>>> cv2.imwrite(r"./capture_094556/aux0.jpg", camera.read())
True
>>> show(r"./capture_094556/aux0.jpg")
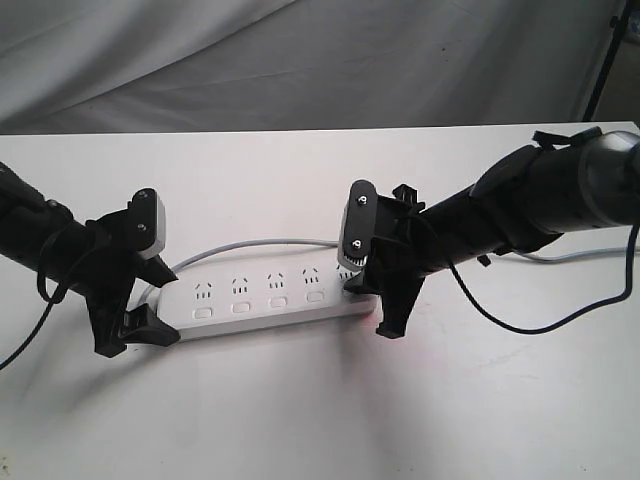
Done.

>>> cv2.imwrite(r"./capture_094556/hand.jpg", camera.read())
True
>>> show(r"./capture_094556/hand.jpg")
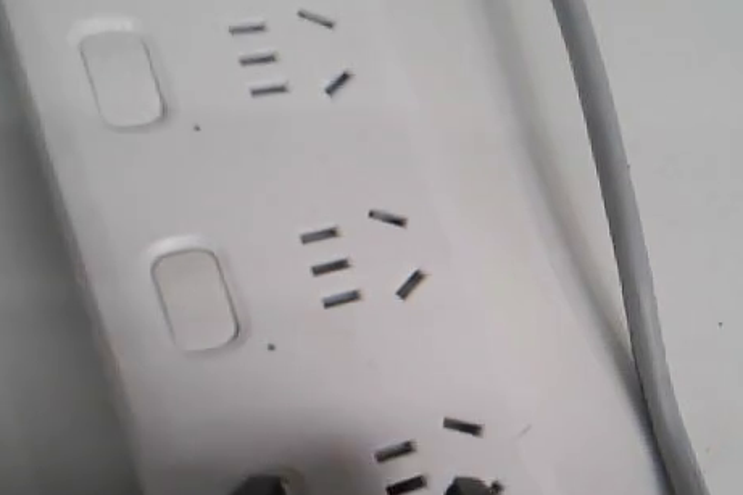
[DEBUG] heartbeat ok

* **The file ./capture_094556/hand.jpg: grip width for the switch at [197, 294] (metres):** 0.01
